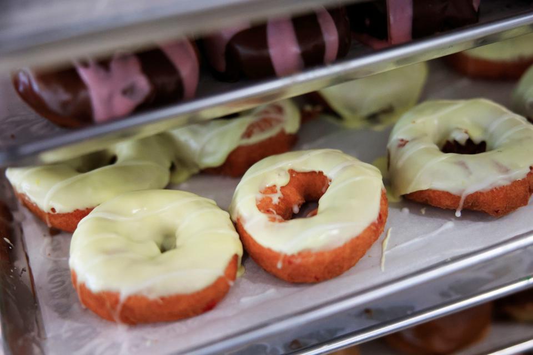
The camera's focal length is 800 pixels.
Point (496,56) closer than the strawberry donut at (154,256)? No.
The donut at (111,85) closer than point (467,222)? Yes.
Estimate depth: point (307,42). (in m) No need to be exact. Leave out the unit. 0.43
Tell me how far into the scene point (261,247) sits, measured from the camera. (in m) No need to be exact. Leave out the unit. 0.44
